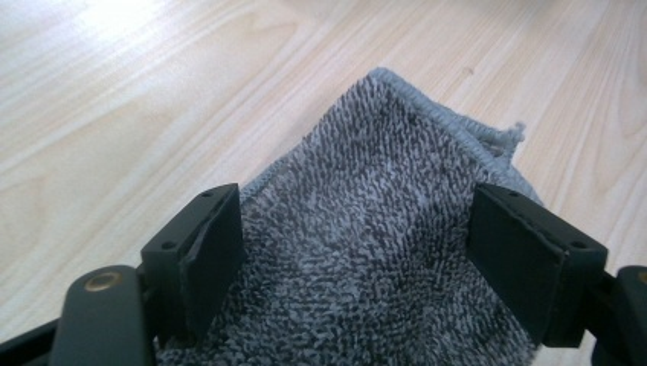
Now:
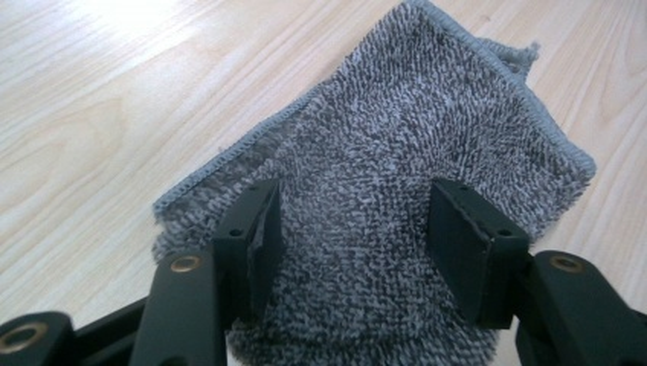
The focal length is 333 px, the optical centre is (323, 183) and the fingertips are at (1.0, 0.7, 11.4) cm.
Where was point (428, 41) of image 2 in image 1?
[397, 121]
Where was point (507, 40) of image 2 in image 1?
[492, 98]
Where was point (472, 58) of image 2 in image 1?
[448, 144]
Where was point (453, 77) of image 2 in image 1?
[428, 166]
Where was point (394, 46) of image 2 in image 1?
[358, 127]
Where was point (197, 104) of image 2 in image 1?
[136, 183]
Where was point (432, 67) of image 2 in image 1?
[403, 151]
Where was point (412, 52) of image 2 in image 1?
[380, 133]
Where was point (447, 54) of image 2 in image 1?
[421, 136]
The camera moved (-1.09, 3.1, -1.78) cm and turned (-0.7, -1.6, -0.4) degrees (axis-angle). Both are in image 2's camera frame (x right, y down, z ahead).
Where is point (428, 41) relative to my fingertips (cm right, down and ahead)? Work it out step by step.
Same point in image 1: (397, 121)
Lens distortion: small
With the camera's turn undone = (397, 121) rotated by (0.7, 1.6, 0.4) degrees = (407, 117)
Disparity in y = 117 - 41 = 76 px
Pixels from centre = 117 - 183 = -66 px
Depth = (focal length * move down - pixels from centre * move ahead) / disparity = (333 * 3.1 - (-66) * (-1.78)) / 76 = (1032.3 - 117.48) / 76 = 914.82 / 76 = 12.0 cm
Right of the camera = (x - centre x) * depth / focal length = (428 - 323) * 12.0 / 333 = 3.8 cm
Down from the camera = (y - centre y) * depth / focal length = (41 - 183) * 12.0 / 333 = -5.1 cm
From the fingertips = (right, down, depth) - fingertips = (3.8, -5.1, 12.0) - (1.0, 0.7, 11.4) = (2.8, -5.8, 0.6) cm
Between the fingers? no
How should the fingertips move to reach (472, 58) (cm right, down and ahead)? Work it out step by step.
Same point in image 1: (448, 144)
Lens distortion: small
With the camera's turn undone = (448, 144) rotated by (0.7, 1.6, 0.4) degrees = (459, 140)
Disparity in y = 140 - 58 = 82 px
Pixels from centre = 140 - 183 = -43 px
Depth = (focal length * move down - pixels from centre * move ahead) / disparity = (333 * 3.1 - (-43) * (-1.78)) / 82 = (1032.3 - 76.54) / 82 = 955.76 / 82 = 11.7 cm
Right of the camera = (x - centre x) * depth / focal length = (472 - 323) * 11.7 / 333 = 5.2 cm
Down from the camera = (y - centre y) * depth / focal length = (58 - 183) * 11.7 / 333 = -4.4 cm
From the fingertips = (right, down, depth) - fingertips = (5.2, -4.4, 11.7) - (1.0, 0.7, 11.4) = (4.2, -5.1, 0.3) cm
Between the fingers? no
